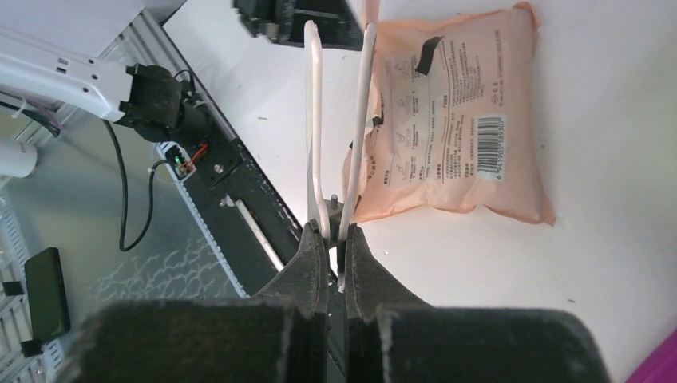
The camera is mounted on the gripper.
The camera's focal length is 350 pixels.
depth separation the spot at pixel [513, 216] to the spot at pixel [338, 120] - 117 millimetres
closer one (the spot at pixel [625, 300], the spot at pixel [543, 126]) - the spot at pixel [625, 300]
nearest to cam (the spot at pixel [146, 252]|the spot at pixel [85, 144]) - the spot at pixel [146, 252]
